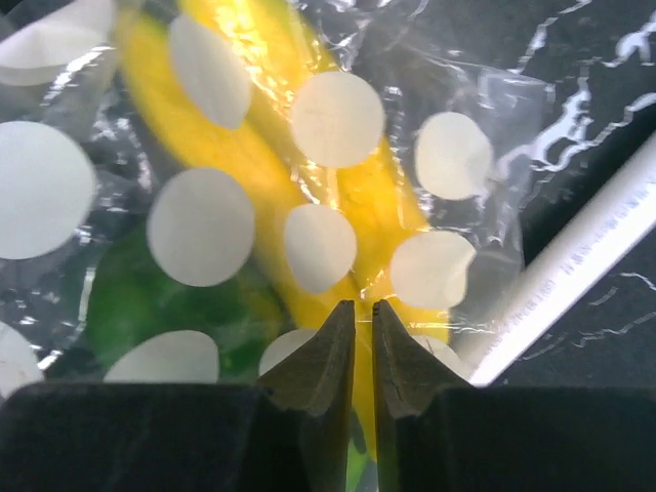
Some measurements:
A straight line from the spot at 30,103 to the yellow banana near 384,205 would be 10.9 centimetres long.
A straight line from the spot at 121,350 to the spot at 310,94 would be 9.8 centimetres long.
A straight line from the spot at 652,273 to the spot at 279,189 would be 19.4 centimetres long.
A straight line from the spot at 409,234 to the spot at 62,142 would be 10.8 centimetres long.
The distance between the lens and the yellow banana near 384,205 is 14.8 centimetres.
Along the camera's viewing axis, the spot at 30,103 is 13.4 centimetres out.
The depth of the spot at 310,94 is 13.9 centimetres.
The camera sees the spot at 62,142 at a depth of 13.0 centimetres.
